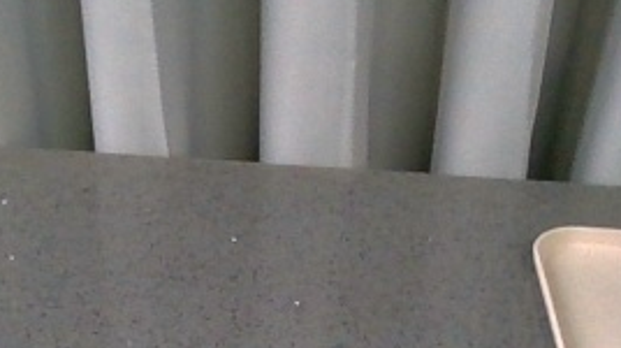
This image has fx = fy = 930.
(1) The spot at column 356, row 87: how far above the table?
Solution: 64 millimeters
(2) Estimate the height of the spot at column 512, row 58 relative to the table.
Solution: 92 millimeters
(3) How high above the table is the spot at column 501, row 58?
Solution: 92 millimeters
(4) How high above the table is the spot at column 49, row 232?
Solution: 0 millimeters
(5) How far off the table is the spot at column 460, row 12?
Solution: 120 millimeters
